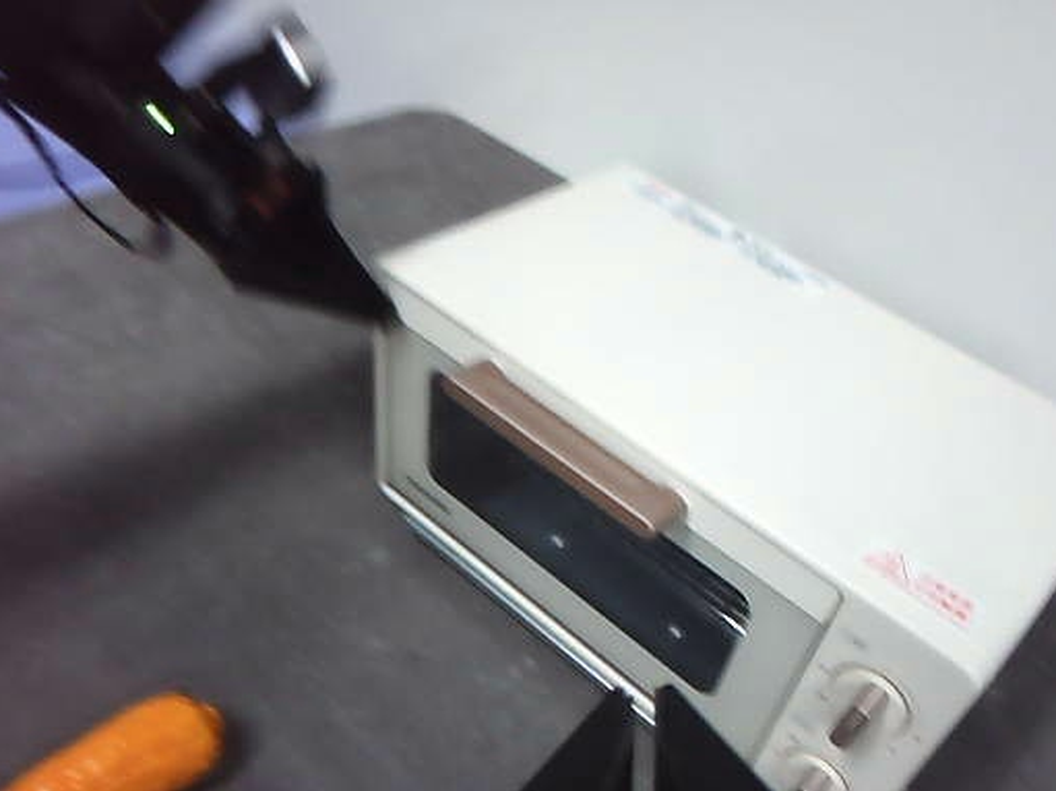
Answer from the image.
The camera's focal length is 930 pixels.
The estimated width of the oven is 13.8 in.
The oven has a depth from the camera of 18.2 in.
